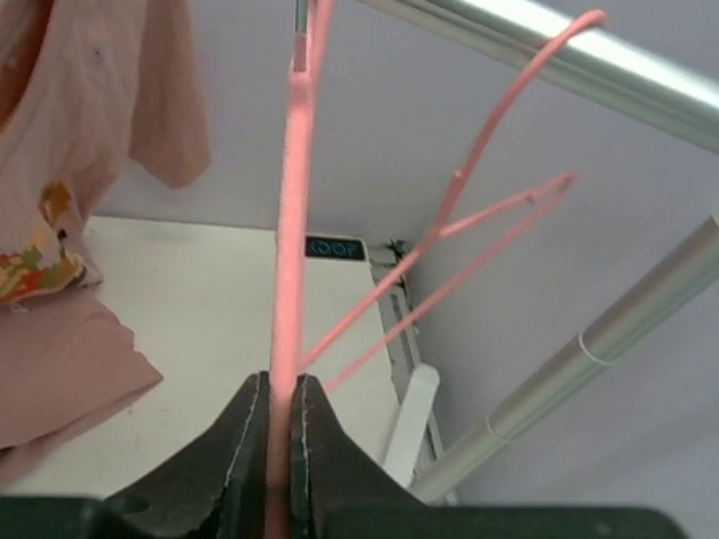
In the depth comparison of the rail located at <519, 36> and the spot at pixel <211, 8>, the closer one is the rail located at <519, 36>.
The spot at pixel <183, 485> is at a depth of three inches.
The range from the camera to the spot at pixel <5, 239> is fifteen inches.
